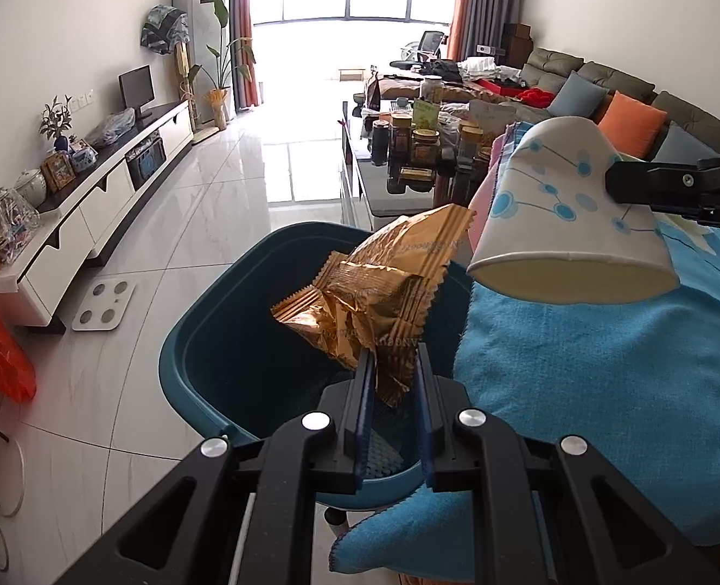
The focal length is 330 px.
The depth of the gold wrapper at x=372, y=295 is 11.7 centimeters.
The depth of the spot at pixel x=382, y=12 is 359.3 centimeters.
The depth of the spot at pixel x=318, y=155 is 215.9 centimeters.
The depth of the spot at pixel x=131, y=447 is 72.2 centimeters.
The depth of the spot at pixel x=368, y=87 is 141.7 centimeters.
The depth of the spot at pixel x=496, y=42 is 268.2 centimeters.
